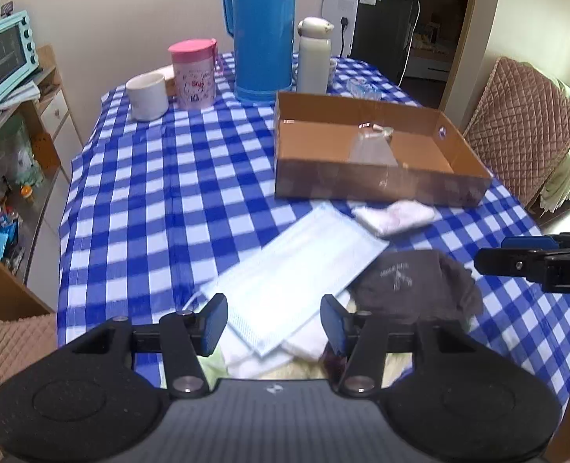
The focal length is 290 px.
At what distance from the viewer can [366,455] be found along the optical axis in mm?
39

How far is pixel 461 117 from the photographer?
1829mm

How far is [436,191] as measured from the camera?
38.7cm

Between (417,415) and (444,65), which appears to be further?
(444,65)

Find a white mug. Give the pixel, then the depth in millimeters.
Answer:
[147,97], 482 millimeters

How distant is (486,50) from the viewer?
1.362m

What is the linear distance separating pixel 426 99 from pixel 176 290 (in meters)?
3.042

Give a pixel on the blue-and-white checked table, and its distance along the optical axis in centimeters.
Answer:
(172, 199), 38.6 centimeters

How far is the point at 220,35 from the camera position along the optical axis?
1.043 meters

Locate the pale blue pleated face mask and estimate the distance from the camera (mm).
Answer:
(298, 274), 264 mm

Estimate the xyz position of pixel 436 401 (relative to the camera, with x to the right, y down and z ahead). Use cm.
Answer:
(3.3, 3.7, 5.0)

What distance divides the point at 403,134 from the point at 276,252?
415mm

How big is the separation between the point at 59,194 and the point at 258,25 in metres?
0.977

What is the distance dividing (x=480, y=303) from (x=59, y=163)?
133.2 cm

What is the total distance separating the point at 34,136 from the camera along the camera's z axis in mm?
761

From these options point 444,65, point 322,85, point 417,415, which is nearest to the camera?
point 417,415

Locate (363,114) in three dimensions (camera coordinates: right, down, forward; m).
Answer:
(0.152, -0.223, 0.518)

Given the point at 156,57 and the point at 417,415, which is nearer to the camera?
the point at 417,415

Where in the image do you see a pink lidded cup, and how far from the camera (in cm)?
(194, 73), 49.5 cm

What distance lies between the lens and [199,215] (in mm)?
371

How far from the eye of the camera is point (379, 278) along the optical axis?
292 mm
